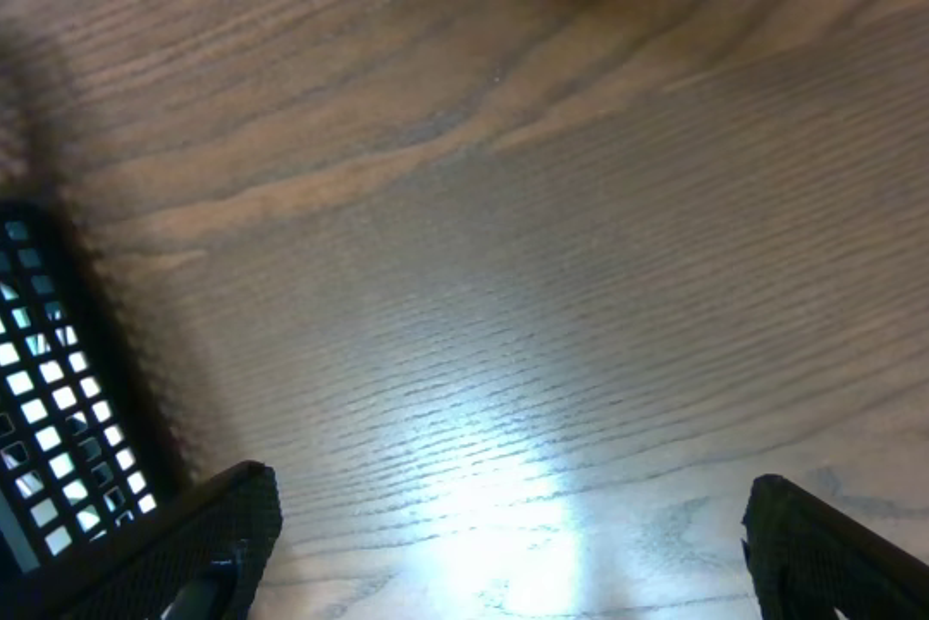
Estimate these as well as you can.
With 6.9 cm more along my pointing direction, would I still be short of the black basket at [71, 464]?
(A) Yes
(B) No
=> A
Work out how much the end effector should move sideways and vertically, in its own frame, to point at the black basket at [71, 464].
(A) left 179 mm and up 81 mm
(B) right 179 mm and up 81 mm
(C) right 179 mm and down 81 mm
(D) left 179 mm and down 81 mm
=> D
